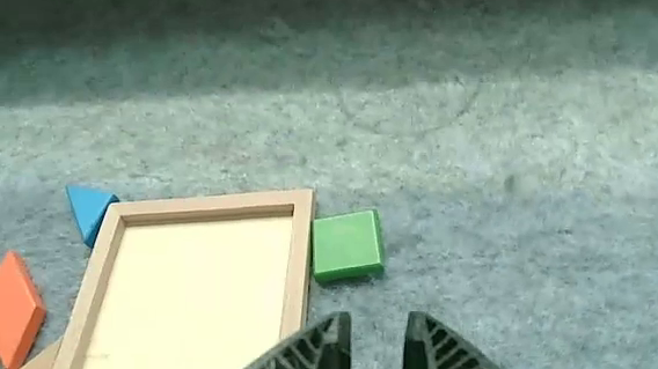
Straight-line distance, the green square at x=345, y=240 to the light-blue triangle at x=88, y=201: 15.7 centimeters.
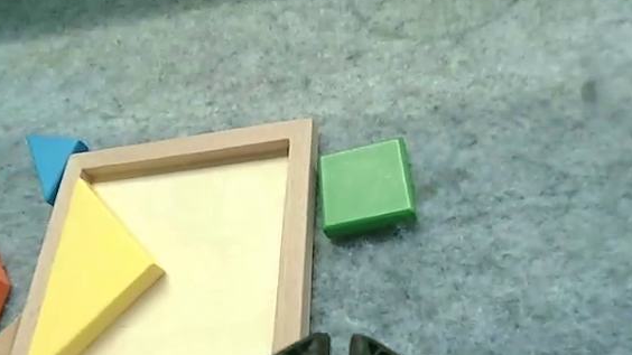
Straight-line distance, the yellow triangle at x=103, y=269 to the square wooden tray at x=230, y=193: 5.8 centimeters.
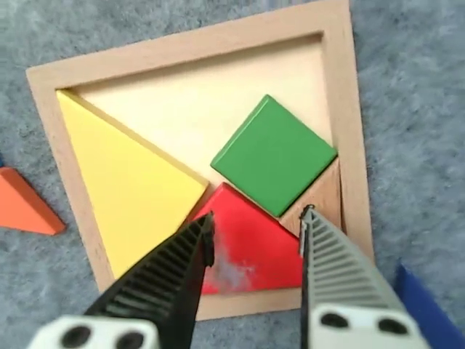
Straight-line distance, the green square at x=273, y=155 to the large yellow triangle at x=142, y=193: 5.4 centimeters.
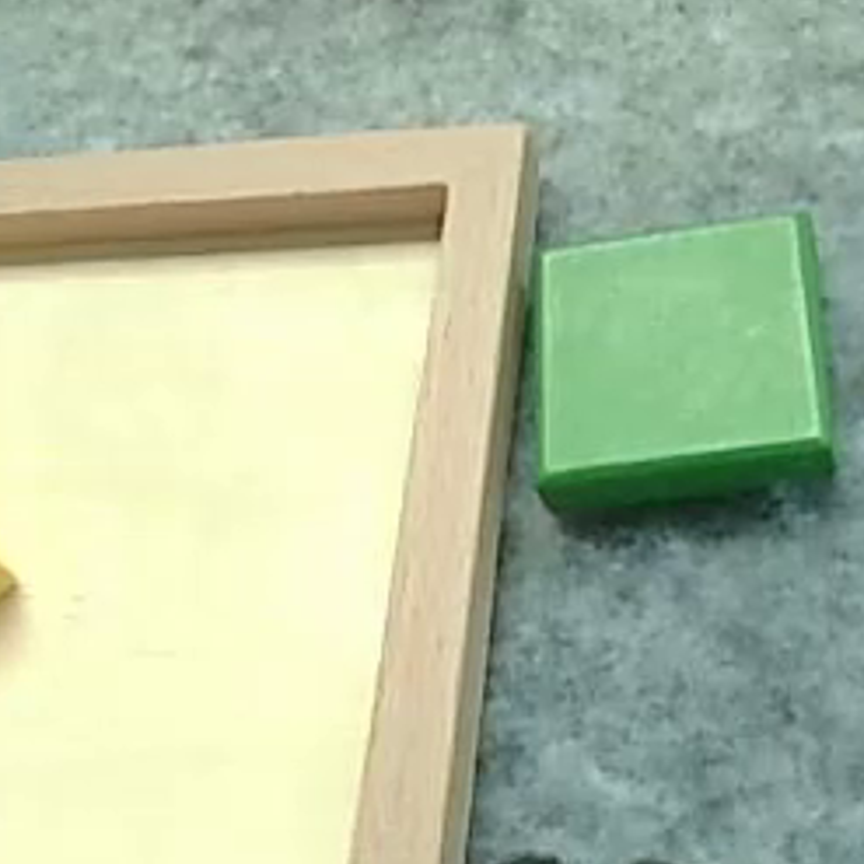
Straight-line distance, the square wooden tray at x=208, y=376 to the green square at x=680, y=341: 6.5 centimeters.
